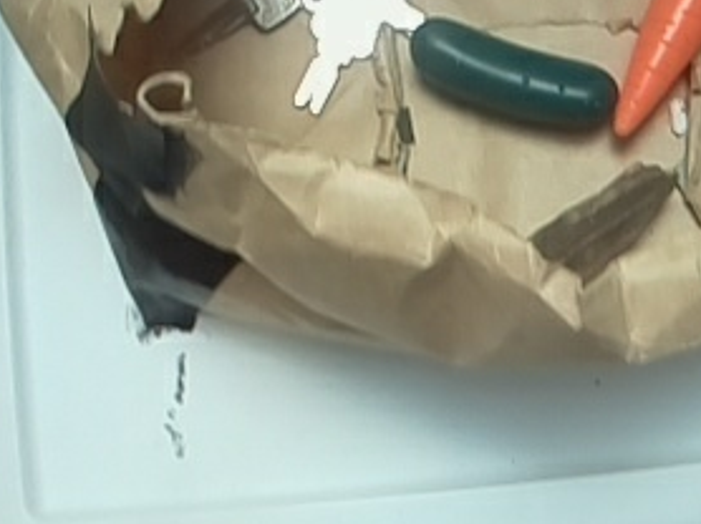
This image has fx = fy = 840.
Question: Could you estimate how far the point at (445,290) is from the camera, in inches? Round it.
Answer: 8

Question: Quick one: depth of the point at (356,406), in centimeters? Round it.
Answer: 29

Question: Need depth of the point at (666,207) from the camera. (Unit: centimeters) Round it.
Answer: 28

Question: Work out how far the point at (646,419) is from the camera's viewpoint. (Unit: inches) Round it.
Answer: 11

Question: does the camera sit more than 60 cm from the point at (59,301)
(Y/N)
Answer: N

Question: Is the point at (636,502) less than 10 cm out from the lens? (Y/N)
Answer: N

